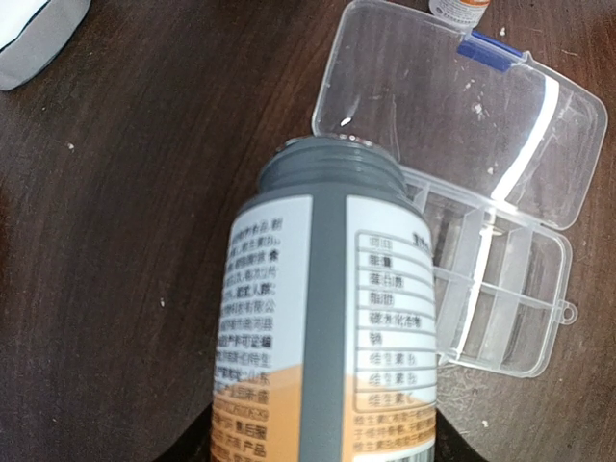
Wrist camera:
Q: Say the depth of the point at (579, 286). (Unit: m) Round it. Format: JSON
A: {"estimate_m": 0.13}
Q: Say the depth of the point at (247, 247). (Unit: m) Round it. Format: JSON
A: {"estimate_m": 0.06}
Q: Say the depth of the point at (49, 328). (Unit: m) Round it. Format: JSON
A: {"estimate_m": 0.13}
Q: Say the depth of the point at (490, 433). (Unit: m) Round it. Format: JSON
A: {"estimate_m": 0.12}
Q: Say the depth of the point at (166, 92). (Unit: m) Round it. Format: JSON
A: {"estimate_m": 0.15}
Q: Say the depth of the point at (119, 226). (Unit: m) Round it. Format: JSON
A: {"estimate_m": 0.14}
